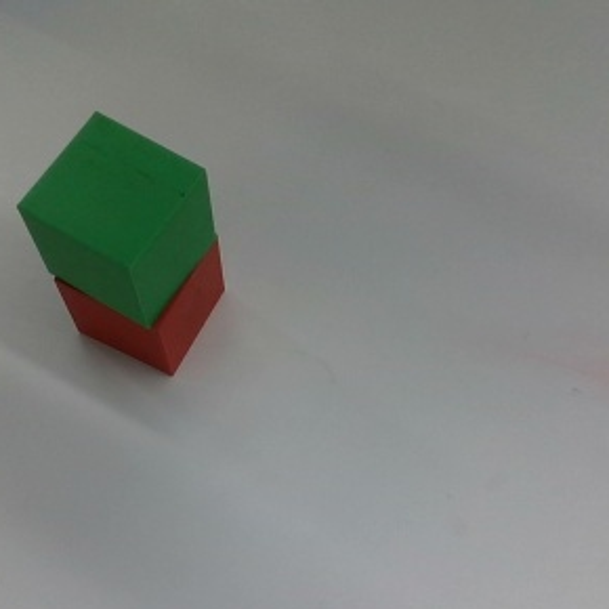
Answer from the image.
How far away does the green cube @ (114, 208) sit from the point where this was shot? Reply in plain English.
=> Close to 13.3 inches.
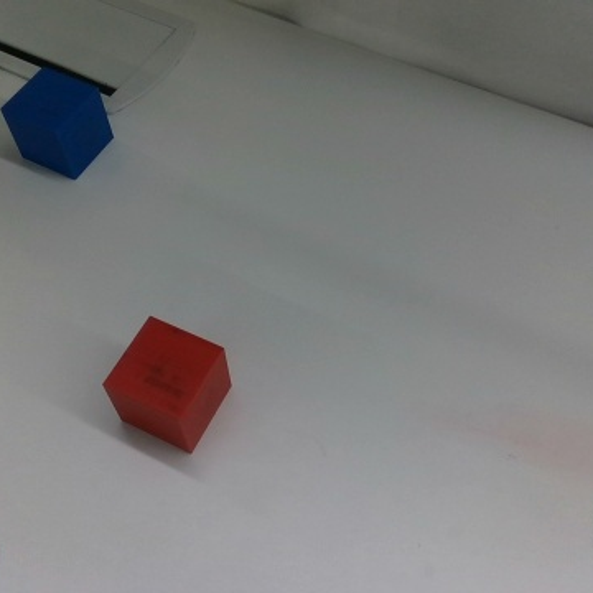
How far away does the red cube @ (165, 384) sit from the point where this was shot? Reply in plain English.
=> Close to 15.7 inches.
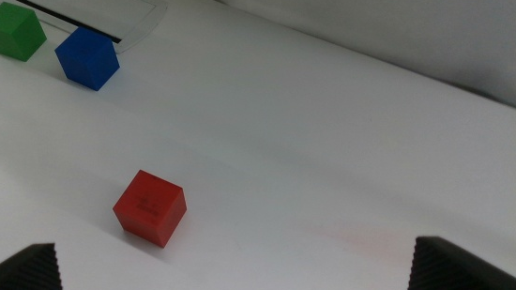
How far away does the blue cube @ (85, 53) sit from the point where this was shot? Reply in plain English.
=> Close to 20.2 inches.
